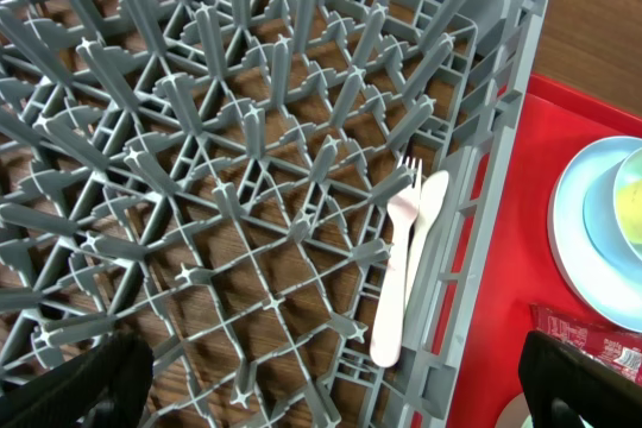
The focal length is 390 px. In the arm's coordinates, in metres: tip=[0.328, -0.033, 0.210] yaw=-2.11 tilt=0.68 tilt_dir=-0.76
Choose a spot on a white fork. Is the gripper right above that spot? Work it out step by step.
White fork: at (404, 202)
Spot straight below the gripper: (285, 312)
Error right in the image: about 0.089 m
Error up in the image: about 0.086 m
Image right, in the arm's axes = (cos(yaw), sin(yaw)) = (cos(-2.11), sin(-2.11)) = (-0.513, -0.858)
Image up, in the arm's axes = (-sin(yaw), cos(yaw)) = (0.858, -0.513)
Move = error right * image right + error up * image up = 0.089 * (-0.513, -0.858) + 0.086 * (0.858, -0.513) = (0.028, -0.120) m
Goal = tip + move = (0.328, -0.033) + (0.028, -0.120) = (0.356, -0.153) m
Distance to move = sqrt(0.028^2 + (-0.120)^2) = 0.123 m
Lined up (within 0.02 m)? 0.123 >= 0.02, so no
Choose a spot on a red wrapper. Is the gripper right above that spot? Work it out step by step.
Red wrapper: at (618, 348)
Spot straight below the gripper: (285, 312)
Error right in the image: about 0.293 m
Error up in the image: about -0.031 m
Image right, in the arm's axes = (cos(yaw), sin(yaw)) = (cos(-2.11), sin(-2.11)) = (-0.513, -0.858)
Image up, in the arm's axes = (-sin(yaw), cos(yaw)) = (0.858, -0.513)
Move = error right * image right + error up * image up = 0.293 * (-0.513, -0.858) + (-0.031) * (0.858, -0.513) = (-0.177, -0.235) m
Goal = tip + move = (0.328, -0.033) + (-0.177, -0.235) = (0.151, -0.268) m
Distance to move = sqrt((-0.177)^2 + (-0.235)^2) = 0.294 m
Lined up (within 0.02 m)? 0.294 >= 0.02, so no
